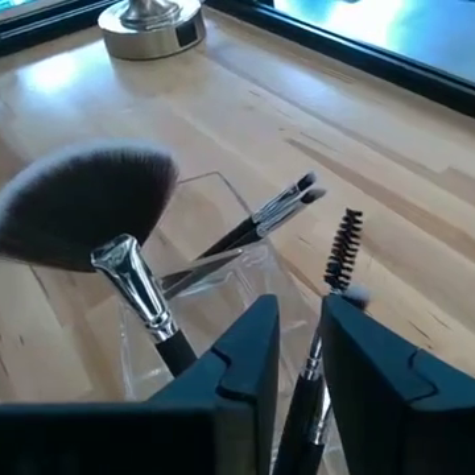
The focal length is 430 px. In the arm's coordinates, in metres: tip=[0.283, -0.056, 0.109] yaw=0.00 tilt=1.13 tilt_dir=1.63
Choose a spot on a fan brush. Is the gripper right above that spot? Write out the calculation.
Fan brush: at (86, 205)
Where the gripper would land: (313, 370)
Error right in the picture: about -0.077 m
Error up in the picture: about 0.055 m
Picture right, in the arm's axes = (cos(yaw), sin(yaw)) = (cos(0.00), sin(0.00)) = (1.000, 0.000)
Picture up, in the arm's axes = (-sin(yaw), cos(yaw)) = (0.000, 1.000)
Move = error right * picture right + error up * picture up = -0.077 * (1.000, 0.000) + 0.055 * (0.000, 1.000) = (-0.077, 0.055) m
New position = tip + move = (0.283, -0.056) + (-0.077, 0.055) = (0.206, -0.001) m
Distance to move = sqrt((-0.077)^2 + 0.055^2) = 0.095 m
Lined up (within 0.02 m)? 0.095 >= 0.02, so no
